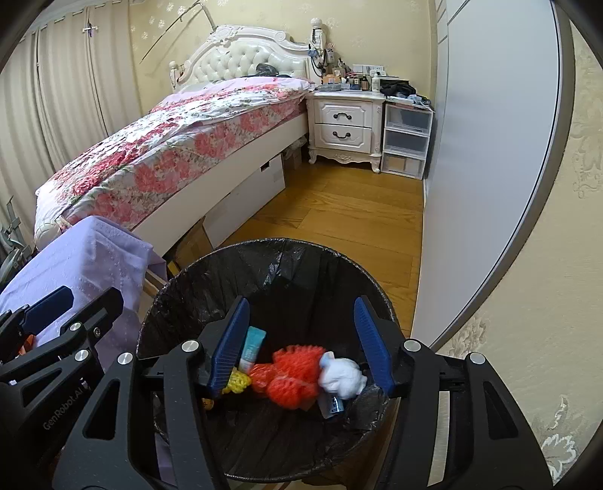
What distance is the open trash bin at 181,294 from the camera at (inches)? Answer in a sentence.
Along the camera's viewing axis, the open trash bin at 181,294 is 10.0 inches out.
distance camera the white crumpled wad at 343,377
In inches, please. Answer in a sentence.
From the viewpoint of this photo, the white crumpled wad at 343,377 is 8.5 inches away.
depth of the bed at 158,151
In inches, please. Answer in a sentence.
The distance between the camera and the bed at 158,151 comes out to 24.2 inches.
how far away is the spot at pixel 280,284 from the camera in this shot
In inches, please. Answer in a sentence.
The spot at pixel 280,284 lies at roughly 10.9 inches from the camera.
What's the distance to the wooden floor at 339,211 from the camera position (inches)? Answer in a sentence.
The wooden floor at 339,211 has a depth from the camera of 48.7 inches.
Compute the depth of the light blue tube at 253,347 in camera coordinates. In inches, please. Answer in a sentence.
In camera coordinates, the light blue tube at 253,347 has a depth of 10.8 inches.
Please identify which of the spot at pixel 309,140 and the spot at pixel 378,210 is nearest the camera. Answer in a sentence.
Looking at the spot at pixel 309,140 and the spot at pixel 378,210, what sits nearer the lens is the spot at pixel 378,210.
